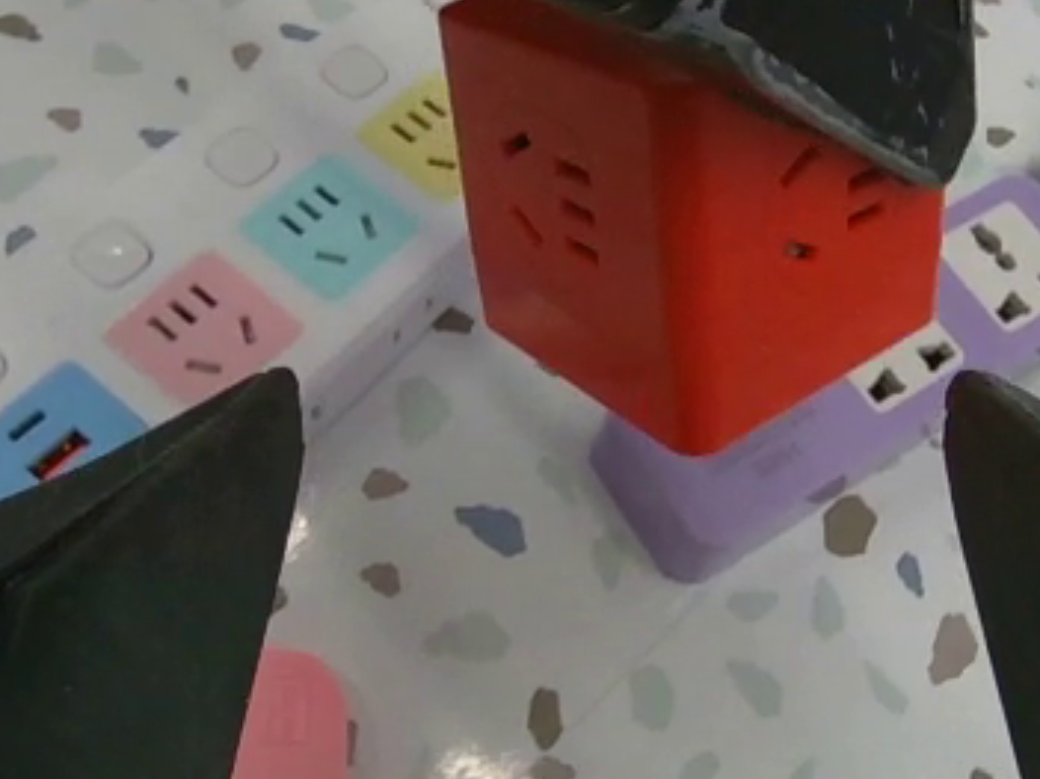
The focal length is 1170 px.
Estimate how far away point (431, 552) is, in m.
0.290
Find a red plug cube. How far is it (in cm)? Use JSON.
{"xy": [680, 259], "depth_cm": 15.5}
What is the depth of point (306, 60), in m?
0.326
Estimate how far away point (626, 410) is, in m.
0.179
